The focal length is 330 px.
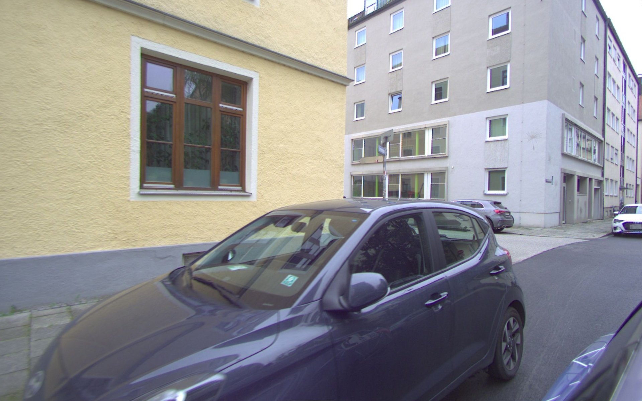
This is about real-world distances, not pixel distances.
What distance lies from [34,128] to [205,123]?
2.38 meters

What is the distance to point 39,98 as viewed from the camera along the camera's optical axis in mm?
3964

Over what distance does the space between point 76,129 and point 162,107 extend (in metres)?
1.46

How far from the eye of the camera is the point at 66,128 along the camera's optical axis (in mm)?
4144

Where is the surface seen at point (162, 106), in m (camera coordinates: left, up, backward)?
(2.54, 1.42, -5.46)

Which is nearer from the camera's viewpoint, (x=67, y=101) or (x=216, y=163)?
(x=67, y=101)

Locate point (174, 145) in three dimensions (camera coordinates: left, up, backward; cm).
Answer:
(220, 76, -514)

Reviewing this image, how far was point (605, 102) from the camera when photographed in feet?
81.3

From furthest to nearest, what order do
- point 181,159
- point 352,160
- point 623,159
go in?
1. point 623,159
2. point 352,160
3. point 181,159

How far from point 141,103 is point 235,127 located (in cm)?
177

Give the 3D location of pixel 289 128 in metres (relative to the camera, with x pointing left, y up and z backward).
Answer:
(0.53, 1.26, -6.37)

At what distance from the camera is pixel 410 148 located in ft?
80.1

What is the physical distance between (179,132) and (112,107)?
958mm

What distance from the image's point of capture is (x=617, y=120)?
1135 inches

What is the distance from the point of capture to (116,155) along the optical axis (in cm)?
450

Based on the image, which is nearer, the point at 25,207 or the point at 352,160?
the point at 25,207

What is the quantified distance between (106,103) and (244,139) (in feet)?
7.04

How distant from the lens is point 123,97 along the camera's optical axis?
179 inches

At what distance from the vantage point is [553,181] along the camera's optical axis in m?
16.8

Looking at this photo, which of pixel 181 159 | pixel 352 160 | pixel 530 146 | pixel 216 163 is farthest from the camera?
pixel 352 160

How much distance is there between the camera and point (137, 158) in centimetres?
467

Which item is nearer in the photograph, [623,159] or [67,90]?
[67,90]

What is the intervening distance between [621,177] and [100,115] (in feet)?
129
